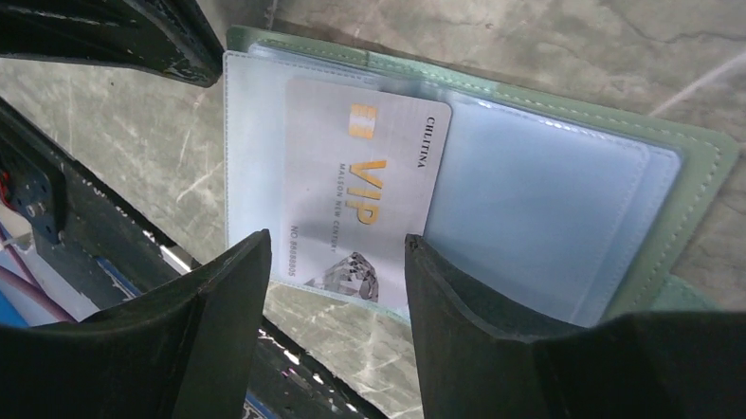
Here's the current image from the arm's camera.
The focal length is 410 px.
If the sage-green card holder near 691,168 were knocked straight sideways toward the farther of the photo's left and right edges, which edge would it head for, right or left?
Answer:
Left.
Suppose you stand behind the camera facing the same way. Which shoulder, left or right, is the sage-green card holder near 691,168 closer to?
Answer:
Right.
